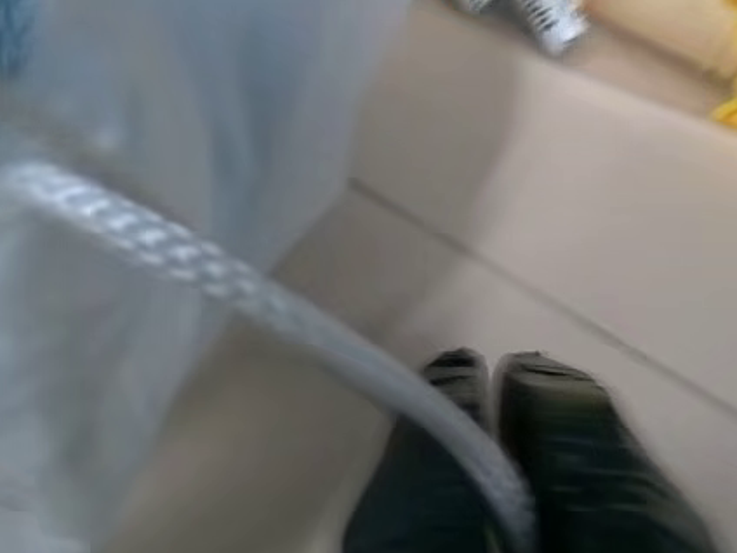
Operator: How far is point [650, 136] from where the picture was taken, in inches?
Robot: 7.6 in
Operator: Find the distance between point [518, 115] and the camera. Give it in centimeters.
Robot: 19.0 cm
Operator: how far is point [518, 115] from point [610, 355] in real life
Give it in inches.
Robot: 3.2 in
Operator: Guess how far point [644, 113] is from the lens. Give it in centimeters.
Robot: 20.0 cm
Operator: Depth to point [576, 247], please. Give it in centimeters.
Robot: 15.8 cm
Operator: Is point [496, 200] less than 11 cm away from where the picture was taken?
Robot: no
